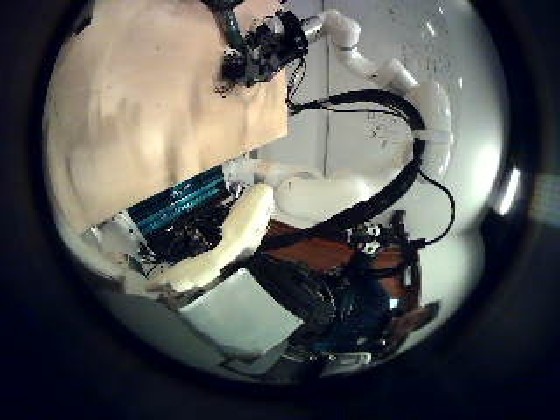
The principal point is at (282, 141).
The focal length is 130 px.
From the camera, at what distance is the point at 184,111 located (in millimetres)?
265

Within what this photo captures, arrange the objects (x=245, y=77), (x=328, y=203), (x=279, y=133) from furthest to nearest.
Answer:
(x=279, y=133) → (x=245, y=77) → (x=328, y=203)

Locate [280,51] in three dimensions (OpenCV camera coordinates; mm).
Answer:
(-3, -279, 360)

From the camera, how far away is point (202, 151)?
0.322 metres

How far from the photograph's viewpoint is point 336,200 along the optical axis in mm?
227

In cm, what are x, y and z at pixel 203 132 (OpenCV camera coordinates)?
(-20.8, -2.6, 32.1)

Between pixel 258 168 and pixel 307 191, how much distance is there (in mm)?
194

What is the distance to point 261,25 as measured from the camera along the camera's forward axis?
0.282 m

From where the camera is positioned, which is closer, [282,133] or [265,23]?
[265,23]

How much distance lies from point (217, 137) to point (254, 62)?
23.5 centimetres

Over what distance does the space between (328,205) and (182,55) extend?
0.460 m

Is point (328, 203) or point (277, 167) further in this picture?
point (277, 167)

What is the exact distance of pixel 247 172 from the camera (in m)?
0.416

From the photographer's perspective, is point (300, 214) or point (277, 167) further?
point (277, 167)

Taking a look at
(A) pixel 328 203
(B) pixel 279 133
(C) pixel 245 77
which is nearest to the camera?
(A) pixel 328 203

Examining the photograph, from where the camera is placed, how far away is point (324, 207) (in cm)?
23.3

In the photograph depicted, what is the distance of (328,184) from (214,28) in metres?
0.502

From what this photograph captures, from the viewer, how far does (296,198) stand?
0.849 ft

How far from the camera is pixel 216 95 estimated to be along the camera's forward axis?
13.42 inches

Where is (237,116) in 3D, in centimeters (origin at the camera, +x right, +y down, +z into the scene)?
(-15.0, -8.5, 42.7)

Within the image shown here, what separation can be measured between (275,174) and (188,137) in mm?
251

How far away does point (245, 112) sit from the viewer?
1.524 ft

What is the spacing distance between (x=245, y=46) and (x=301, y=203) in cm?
43.2
